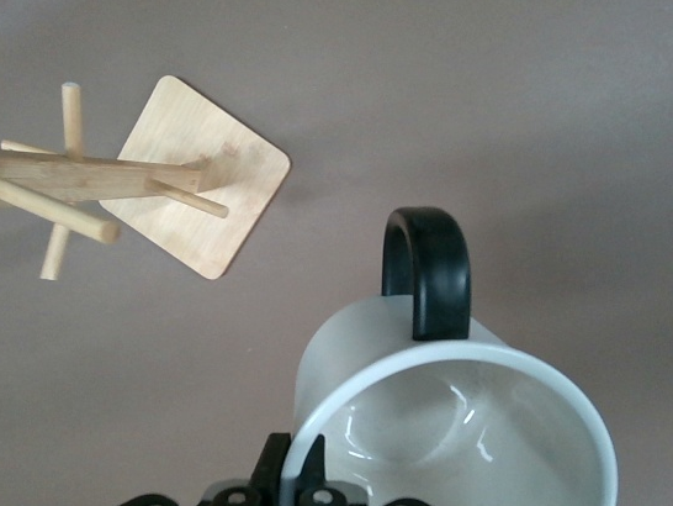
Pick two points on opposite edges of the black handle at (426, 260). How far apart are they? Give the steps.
Real size ≈ 3.9 cm
Edges: (426, 207), (426, 340)
Size in pixels = 340 − 207 = 133 px
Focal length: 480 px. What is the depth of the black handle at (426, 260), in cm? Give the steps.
Distance from the camera = focal length × real size / size in pixels = 480 × 3.9 / 133 = 14.1 cm
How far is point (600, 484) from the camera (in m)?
0.145
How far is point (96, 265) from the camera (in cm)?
55.3
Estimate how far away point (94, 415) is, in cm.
59.8
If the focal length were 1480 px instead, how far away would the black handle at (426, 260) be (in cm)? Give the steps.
Distance from the camera = focal length × real size / size in pixels = 1480 × 3.9 / 133 = 43.4 cm
